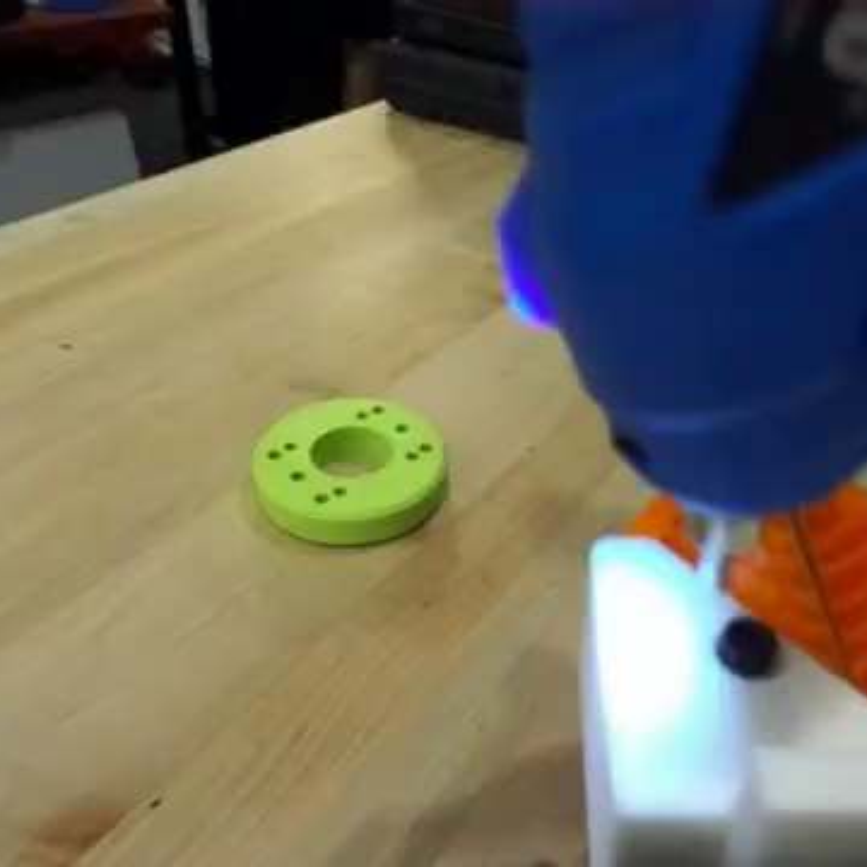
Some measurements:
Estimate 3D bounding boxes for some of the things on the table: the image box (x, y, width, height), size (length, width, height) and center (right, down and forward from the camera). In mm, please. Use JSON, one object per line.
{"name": "green round disc", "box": [250, 397, 198, 147], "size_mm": [83, 82, 21], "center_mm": [-38, 20, 420]}

